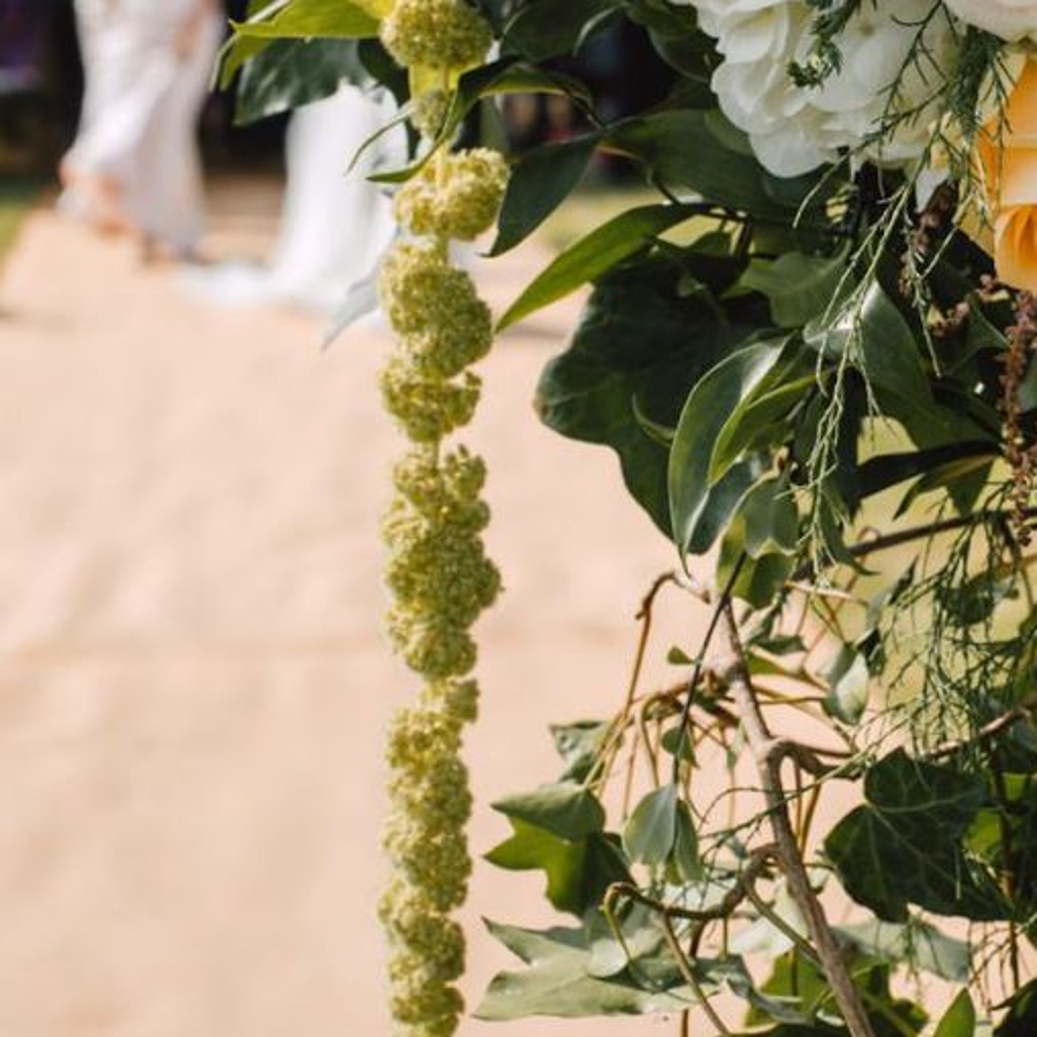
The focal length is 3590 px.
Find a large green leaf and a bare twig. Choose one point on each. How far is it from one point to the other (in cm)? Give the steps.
Large green leaf: pixel (635, 370), depth ≈ 109.1 cm
Bare twig: pixel (793, 848), depth ≈ 105.6 cm
Gap across the image ≈ 15.2 cm
Depth gap = 109.1 − 105.6 = 3.5 cm
Total distance = √(gap across the image² + depth gap²) = √(15.2² + 3.5²) = 15.6 cm
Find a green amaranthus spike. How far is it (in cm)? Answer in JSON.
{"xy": [431, 654], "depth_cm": 106.0}
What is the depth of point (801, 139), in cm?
98.7
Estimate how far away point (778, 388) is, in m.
1.003
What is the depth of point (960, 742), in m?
1.136
